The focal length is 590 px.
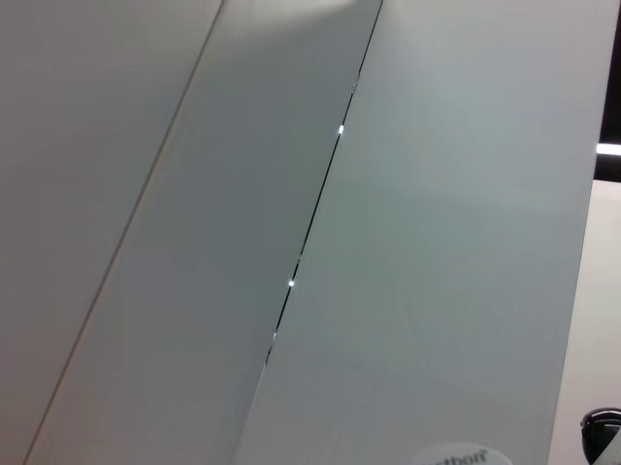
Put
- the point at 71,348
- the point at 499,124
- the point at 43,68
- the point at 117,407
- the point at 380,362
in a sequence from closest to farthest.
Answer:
the point at 43,68 → the point at 71,348 → the point at 117,407 → the point at 380,362 → the point at 499,124

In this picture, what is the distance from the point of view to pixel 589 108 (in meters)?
0.92

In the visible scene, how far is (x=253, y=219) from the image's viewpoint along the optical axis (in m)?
0.77

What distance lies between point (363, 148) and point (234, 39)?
0.38 meters

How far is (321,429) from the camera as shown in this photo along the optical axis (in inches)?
32.35

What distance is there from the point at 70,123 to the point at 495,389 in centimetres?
61.5

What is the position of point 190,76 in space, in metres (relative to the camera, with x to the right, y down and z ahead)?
(-0.115, -0.162, 0.604)

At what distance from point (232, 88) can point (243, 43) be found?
0.184 feet

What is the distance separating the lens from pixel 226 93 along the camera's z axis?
669 mm

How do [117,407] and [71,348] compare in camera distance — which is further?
[117,407]

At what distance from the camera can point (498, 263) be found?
0.85 m

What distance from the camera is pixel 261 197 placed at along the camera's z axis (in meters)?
0.78

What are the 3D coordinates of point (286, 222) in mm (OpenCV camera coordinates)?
(-25, -18, 867)

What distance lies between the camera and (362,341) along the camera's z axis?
85.8 centimetres

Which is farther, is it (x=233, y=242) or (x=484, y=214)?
(x=484, y=214)

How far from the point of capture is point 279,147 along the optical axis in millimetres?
809

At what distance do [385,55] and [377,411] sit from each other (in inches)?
24.24

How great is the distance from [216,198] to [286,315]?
0.944 feet

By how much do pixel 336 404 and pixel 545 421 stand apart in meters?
0.27

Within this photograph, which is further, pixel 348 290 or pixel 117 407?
pixel 348 290

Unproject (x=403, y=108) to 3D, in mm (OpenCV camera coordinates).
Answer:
(168, -216, 1004)

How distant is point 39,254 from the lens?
459 mm

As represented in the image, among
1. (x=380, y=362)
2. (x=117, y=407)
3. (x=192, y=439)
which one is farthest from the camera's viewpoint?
(x=380, y=362)
